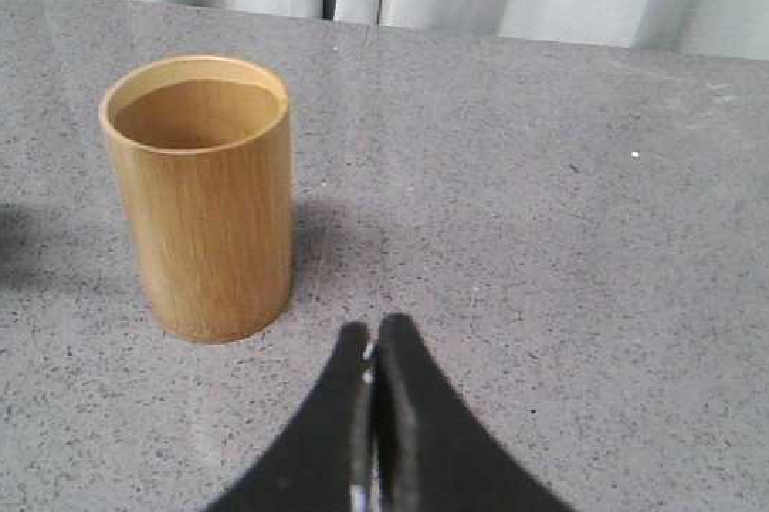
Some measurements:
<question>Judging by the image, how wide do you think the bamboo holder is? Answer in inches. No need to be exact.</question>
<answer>3 inches</answer>
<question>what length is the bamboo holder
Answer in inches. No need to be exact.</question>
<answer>6 inches</answer>
